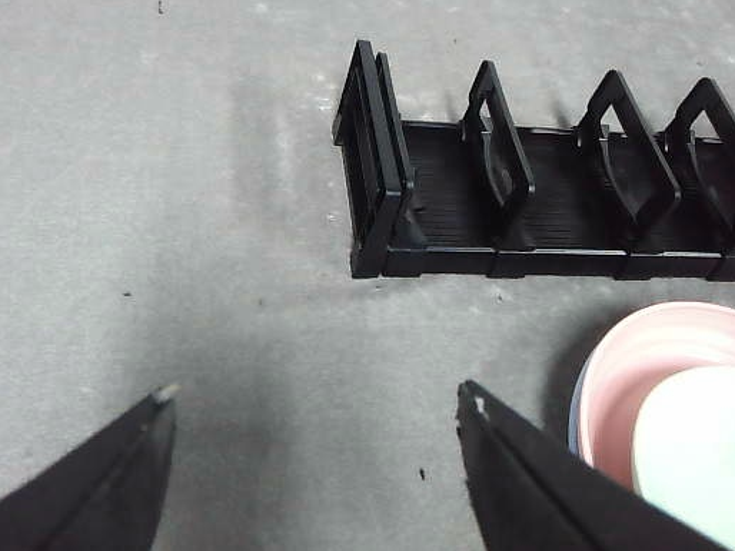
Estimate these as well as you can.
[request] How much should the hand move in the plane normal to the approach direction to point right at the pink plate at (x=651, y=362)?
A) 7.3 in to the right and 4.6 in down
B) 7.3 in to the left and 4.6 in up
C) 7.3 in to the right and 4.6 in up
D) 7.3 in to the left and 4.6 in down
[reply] A
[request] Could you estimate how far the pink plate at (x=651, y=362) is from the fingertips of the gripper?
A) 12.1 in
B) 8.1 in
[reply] A
